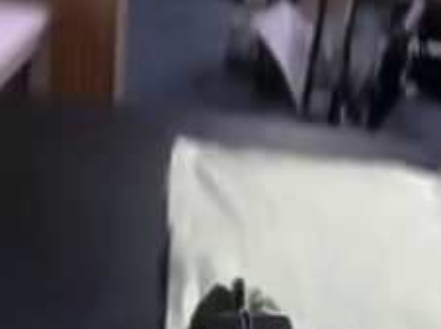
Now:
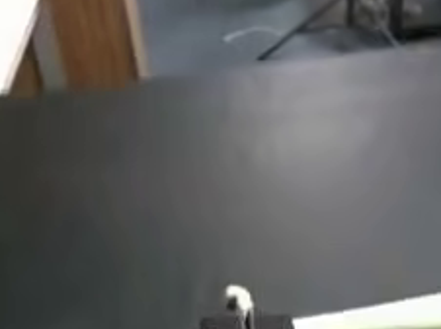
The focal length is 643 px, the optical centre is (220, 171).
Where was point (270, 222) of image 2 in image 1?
[164, 211]
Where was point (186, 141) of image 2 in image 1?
[121, 148]
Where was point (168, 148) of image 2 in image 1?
[104, 149]
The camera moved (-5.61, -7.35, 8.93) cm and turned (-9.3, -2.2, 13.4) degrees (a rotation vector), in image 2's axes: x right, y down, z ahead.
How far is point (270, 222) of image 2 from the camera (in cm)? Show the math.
Same point in image 1: (164, 211)
Lens distortion: small
Without the rotation = (164, 211) rotated by (9.3, 2.2, -13.4) degrees = (187, 116)
Shift in y = 116 - 222 = -106 px
Pixels from centre = 116 - 171 = -55 px
Depth = (focal length * move down - pixels from centre * move ahead) / shift = (643 * (-7.35) - (-55) * 8.93) / (-106) = (-4726.05 - (-491.15)) / (-106) = -4234.9 / (-106) = 40.0 cm
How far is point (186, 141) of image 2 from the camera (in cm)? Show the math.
Same point in image 1: (121, 148)
Lens distortion: small
Without the rotation = (121, 148) rotated by (9.3, 2.2, -13.4) degrees = (130, 65)
Shift in y = 65 - 141 = -76 px
Pixels from centre = 65 - 171 = -106 px
Depth = (focal length * move down - pixels from centre * move ahead) / shift = (643 * (-7.35) - (-106) * 8.93) / (-76) = (-4726.05 - (-946.58)) / (-76) = -3779.47 / (-76) = 49.7 cm
